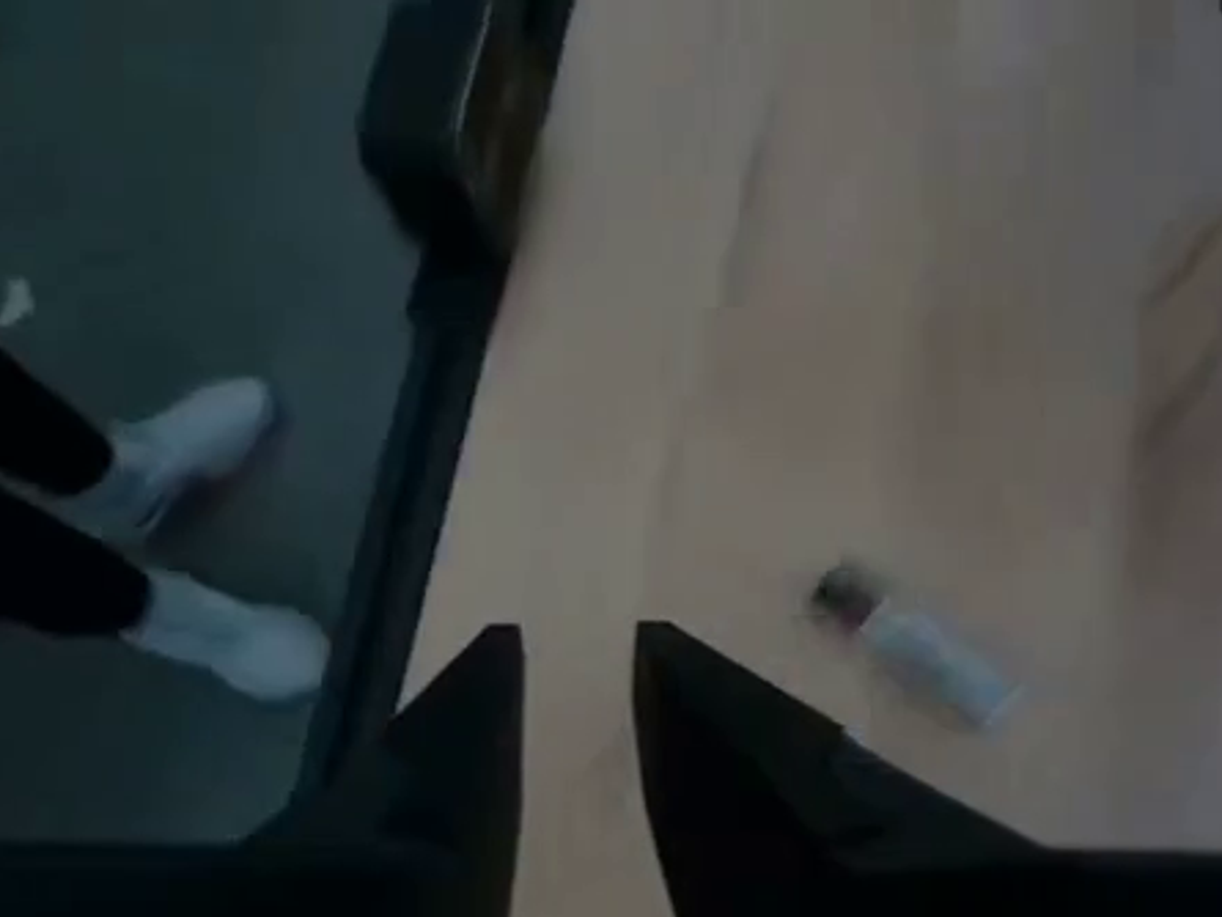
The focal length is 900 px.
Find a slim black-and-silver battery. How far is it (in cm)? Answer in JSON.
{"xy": [935, 663], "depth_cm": 18.9}
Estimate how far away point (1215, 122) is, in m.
0.20
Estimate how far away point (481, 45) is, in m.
0.19
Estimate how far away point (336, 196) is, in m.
1.31
